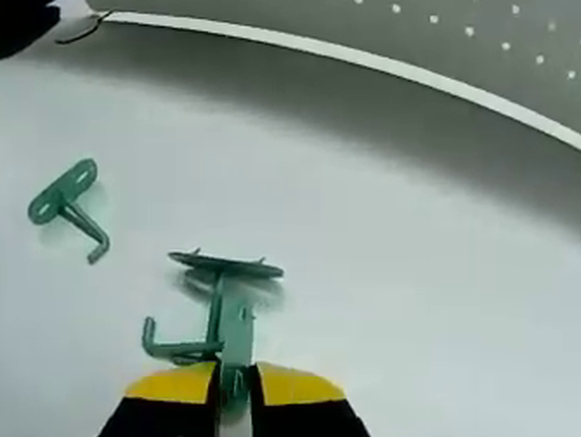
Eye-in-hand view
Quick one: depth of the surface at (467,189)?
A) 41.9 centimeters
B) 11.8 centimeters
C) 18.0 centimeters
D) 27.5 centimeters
C) 18.0 centimeters

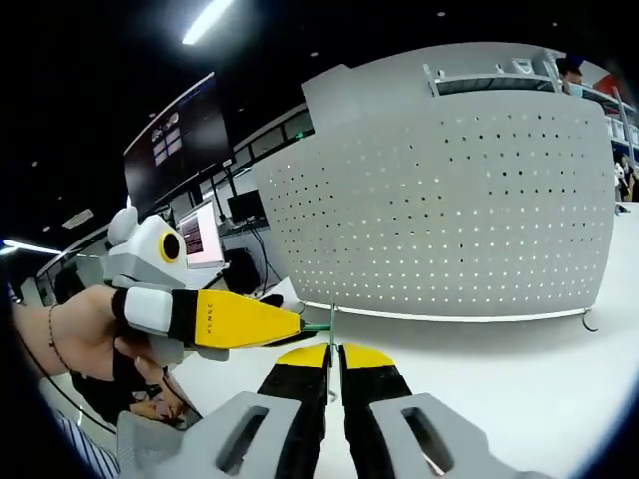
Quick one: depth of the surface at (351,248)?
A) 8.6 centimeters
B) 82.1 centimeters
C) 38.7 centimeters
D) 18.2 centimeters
C) 38.7 centimeters

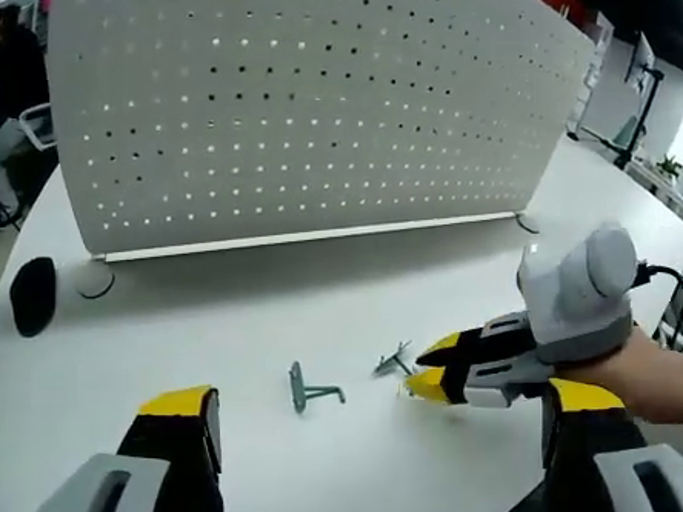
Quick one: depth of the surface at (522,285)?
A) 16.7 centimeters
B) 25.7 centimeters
A) 16.7 centimeters

